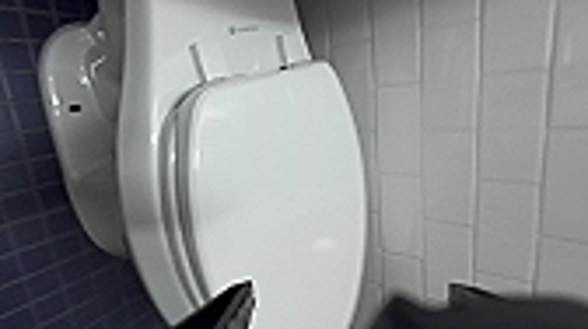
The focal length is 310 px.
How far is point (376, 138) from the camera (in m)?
0.572
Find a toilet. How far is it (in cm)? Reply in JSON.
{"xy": [197, 113], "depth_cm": 30.6}
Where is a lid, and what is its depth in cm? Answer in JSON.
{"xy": [271, 176], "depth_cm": 38.2}
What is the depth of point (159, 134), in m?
0.313
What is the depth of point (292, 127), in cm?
41.0
